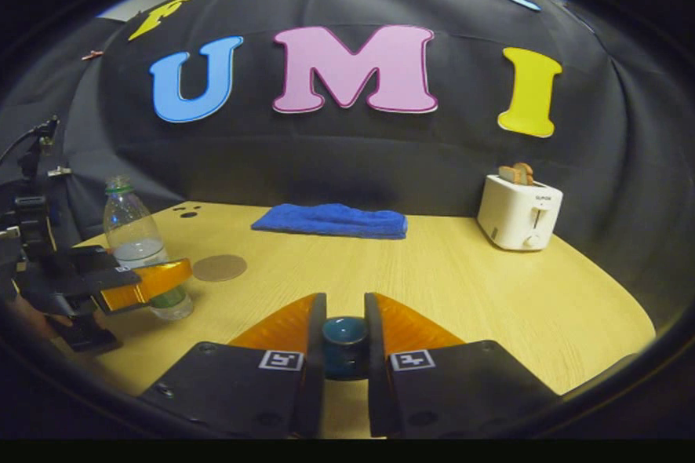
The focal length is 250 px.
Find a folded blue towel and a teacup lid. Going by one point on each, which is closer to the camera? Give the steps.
Folded blue towel: at (329, 220), depth ≈ 60.9 cm
Teacup lid: at (344, 331), depth ≈ 10.1 cm
Depths: 10.1 < 60.9
Closer to the camera: teacup lid
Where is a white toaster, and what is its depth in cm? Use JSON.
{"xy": [519, 213], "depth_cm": 41.5}
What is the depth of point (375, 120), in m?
0.559
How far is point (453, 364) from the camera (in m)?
0.060
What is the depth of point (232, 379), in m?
0.052
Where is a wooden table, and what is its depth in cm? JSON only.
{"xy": [469, 293], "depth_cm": 33.1}
